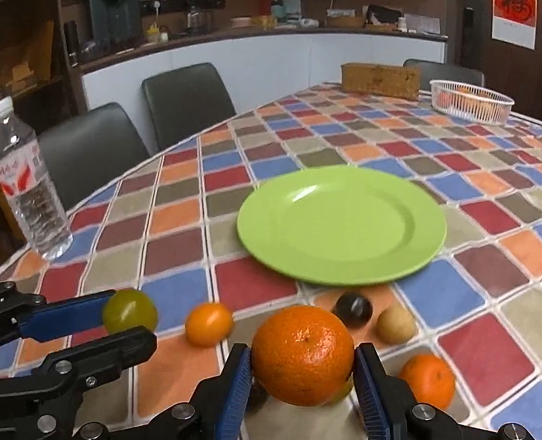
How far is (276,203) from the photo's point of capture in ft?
1.217

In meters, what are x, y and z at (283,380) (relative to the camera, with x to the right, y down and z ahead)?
(0.004, 0.055, 0.100)

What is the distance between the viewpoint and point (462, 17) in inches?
63.97

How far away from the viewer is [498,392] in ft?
0.512

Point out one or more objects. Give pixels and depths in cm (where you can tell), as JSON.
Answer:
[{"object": "tan fruit", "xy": [395, 324], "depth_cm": 20.0}, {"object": "dark plum", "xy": [352, 310], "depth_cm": 22.0}, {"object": "white basket", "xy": [471, 101], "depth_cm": 71.0}, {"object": "woven box", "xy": [379, 78], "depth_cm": 91.1}, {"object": "water bottle", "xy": [29, 181]}]

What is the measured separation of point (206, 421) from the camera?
0.071m

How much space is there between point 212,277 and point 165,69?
3.658 ft

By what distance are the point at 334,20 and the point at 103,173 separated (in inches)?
73.48

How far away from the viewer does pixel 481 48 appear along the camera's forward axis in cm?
168.2

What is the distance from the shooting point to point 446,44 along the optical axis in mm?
1561

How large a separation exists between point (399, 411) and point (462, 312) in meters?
0.201

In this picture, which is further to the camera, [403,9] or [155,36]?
[403,9]

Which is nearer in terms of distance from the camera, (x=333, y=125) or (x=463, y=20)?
(x=333, y=125)

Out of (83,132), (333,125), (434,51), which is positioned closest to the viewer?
(333,125)

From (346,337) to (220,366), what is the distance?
5.44 inches

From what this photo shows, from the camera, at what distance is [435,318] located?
0.222 metres

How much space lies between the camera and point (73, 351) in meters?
0.099

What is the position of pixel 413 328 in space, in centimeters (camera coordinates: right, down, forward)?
(10.0, 7.5, 19.9)
